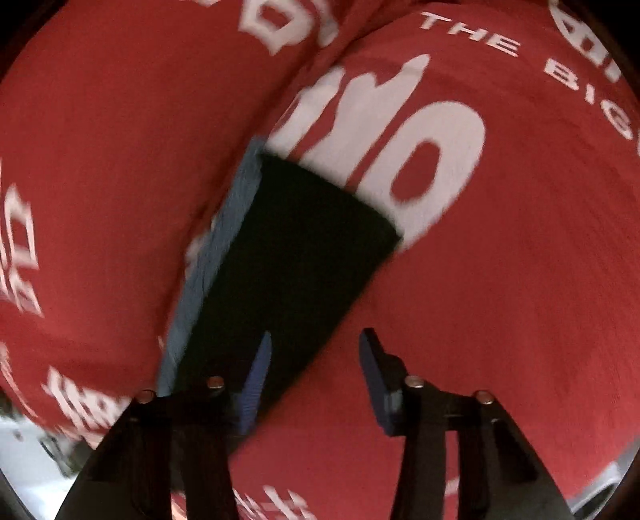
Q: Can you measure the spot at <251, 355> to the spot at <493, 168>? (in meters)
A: ~0.158 m
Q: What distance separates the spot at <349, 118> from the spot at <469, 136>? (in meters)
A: About 0.085 m apart.
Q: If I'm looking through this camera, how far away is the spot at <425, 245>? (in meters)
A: I'd estimate 0.123 m.
